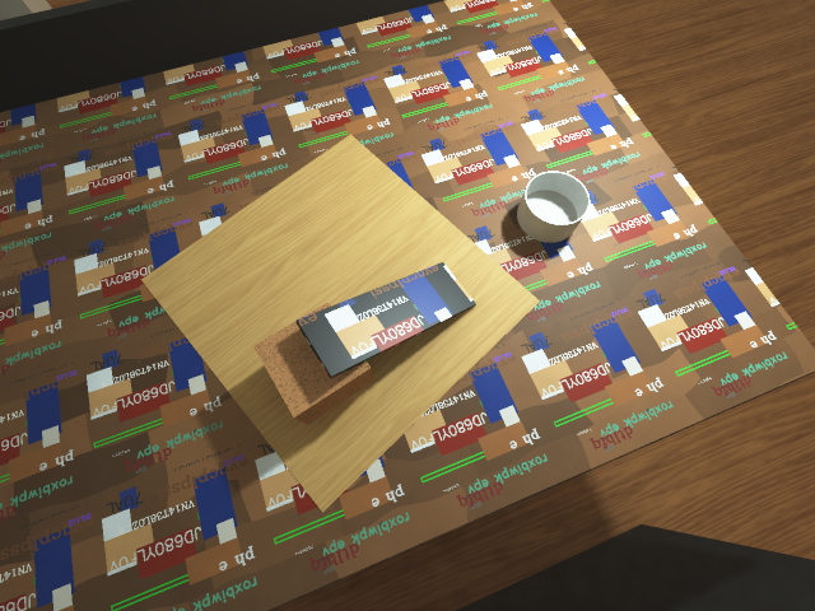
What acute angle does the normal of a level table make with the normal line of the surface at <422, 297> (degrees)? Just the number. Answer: 22
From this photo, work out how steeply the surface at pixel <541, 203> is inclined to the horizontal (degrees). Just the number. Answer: 0
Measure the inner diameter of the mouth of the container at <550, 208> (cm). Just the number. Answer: 8
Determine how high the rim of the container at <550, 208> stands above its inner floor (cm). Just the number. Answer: 4
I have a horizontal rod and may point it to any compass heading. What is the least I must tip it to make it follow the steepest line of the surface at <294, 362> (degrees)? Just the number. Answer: 0
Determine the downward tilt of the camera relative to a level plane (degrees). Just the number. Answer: 68
